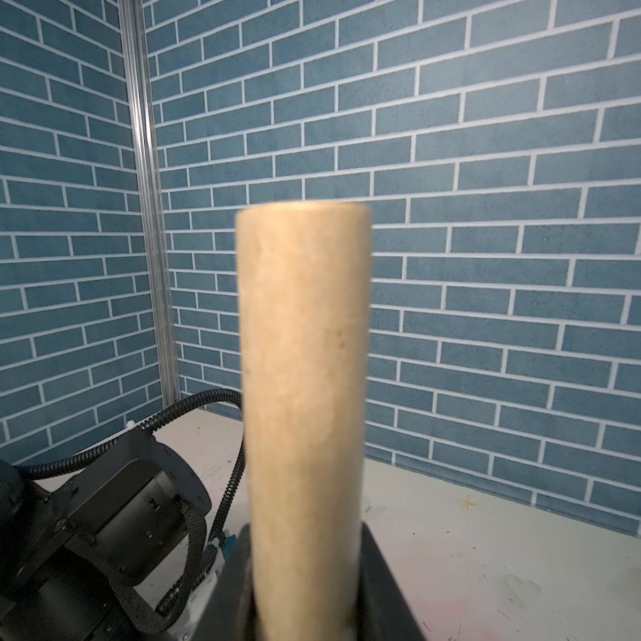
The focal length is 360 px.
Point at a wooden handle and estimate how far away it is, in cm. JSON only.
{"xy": [303, 243], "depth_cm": 5.3}
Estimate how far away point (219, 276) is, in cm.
78.3
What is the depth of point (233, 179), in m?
0.712
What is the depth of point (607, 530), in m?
0.482
